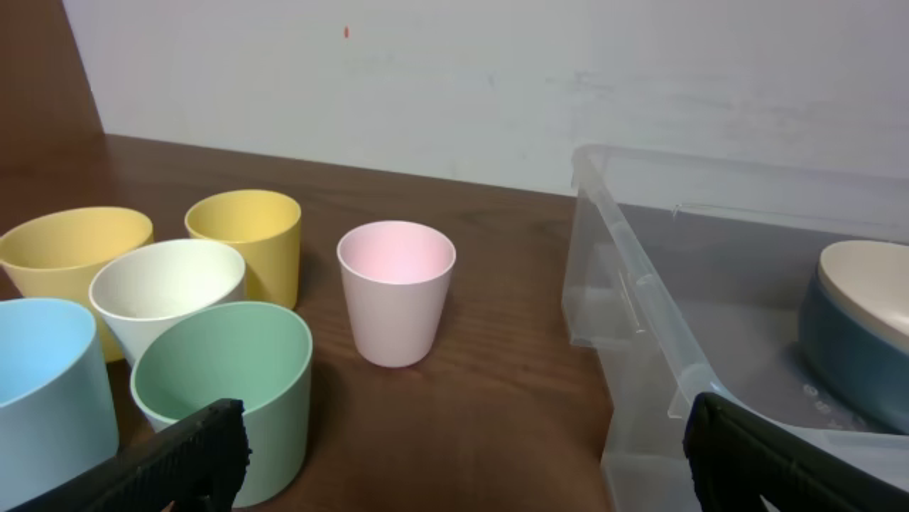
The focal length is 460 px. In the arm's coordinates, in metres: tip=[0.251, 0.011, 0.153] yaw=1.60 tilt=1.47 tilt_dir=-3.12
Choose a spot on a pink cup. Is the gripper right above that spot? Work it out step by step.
Pink cup: pixel (395, 255)
Where the gripper would land: below the image
Offset right in the image: about -0.034 m
Offset up in the image: about 0.228 m
Image right, in the arm's axes = (cos(yaw), sin(yaw)) = (cos(1.60), sin(1.60)) = (-0.029, 1.000)
Image up, in the arm's axes = (-sin(yaw), cos(yaw)) = (-1.000, -0.029)
Move = offset right * image right + offset up * image up = -0.034 * (-0.029, 1.000) + 0.228 * (-1.000, -0.029) = (-0.227, -0.041) m
Target = tip + move = (0.251, 0.011) + (-0.227, -0.041) = (0.024, -0.030) m
Distance to move = sqrt((-0.227)^2 + (-0.041)^2) = 0.231 m
Lined up (within 0.02 m)? 0.231 >= 0.02, so no
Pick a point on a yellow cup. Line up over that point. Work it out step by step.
Yellow cup: pixel (67, 242)
Where the gripper would land: below the image
Offset right in the image: about -0.251 m
Offset up in the image: about 0.200 m
Image right, in the arm's axes = (cos(yaw), sin(yaw)) = (cos(1.60), sin(1.60)) = (-0.029, 1.000)
Image up, in the arm's axes = (-sin(yaw), cos(yaw)) = (-1.000, -0.029)
Move = offset right * image right + offset up * image up = -0.251 * (-0.029, 1.000) + 0.200 * (-1.000, -0.029) = (-0.193, -0.257) m
Target = tip + move = (0.251, 0.011) + (-0.193, -0.257) = (0.058, -0.246) m
Distance to move = sqrt((-0.193)^2 + (-0.257)^2) = 0.321 m
Lined up already (within 0.02 m)? 0.321 >= 0.02, so no
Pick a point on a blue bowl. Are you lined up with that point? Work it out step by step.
Blue bowl: pixel (859, 364)
Where the gripper would land: below the image
Offset right in the image: about 0.289 m
Offset up in the image: about 0.165 m
Image right, in the arm's axes = (cos(yaw), sin(yaw)) = (cos(1.60), sin(1.60)) = (-0.029, 1.000)
Image up, in the arm's axes = (-sin(yaw), cos(yaw)) = (-1.000, -0.029)
Move = offset right * image right + offset up * image up = 0.289 * (-0.029, 1.000) + 0.165 * (-1.000, -0.029) = (-0.173, 0.284) m
Target = tip + move = (0.251, 0.011) + (-0.173, 0.284) = (0.078, 0.295) m
Distance to move = sqrt((-0.173)^2 + 0.284^2) = 0.333 m
Lined up (within 0.02 m)? 0.333 >= 0.02, so no
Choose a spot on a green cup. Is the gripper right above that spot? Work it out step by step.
Green cup: pixel (232, 353)
Where the gripper would land: below the image
Offset right in the image: about -0.111 m
Offset up in the image: about 0.124 m
Image right, in the arm's axes = (cos(yaw), sin(yaw)) = (cos(1.60), sin(1.60)) = (-0.029, 1.000)
Image up, in the arm's axes = (-sin(yaw), cos(yaw)) = (-1.000, -0.029)
Move = offset right * image right + offset up * image up = -0.111 * (-0.029, 1.000) + 0.124 * (-1.000, -0.029) = (-0.121, -0.115) m
Target = tip + move = (0.251, 0.011) + (-0.121, -0.115) = (0.130, -0.104) m
Distance to move = sqrt((-0.121)^2 + (-0.115)^2) = 0.167 m
Lined up (within 0.02 m)? 0.167 >= 0.02, so no
